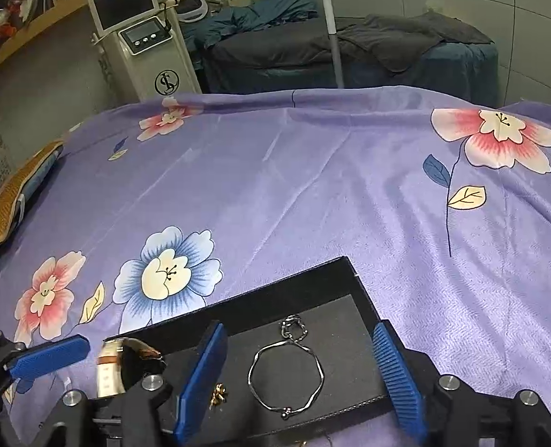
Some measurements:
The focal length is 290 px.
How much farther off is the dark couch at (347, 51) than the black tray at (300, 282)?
53.1 cm.
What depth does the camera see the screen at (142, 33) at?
109.8 cm.
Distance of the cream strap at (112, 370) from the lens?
15.0 cm.
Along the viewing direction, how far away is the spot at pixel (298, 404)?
15.7 cm.
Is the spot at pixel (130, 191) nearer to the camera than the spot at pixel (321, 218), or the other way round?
The spot at pixel (321, 218).
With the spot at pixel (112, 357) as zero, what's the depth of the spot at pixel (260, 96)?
31.9 cm.
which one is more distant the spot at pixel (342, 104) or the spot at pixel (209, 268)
The spot at pixel (342, 104).
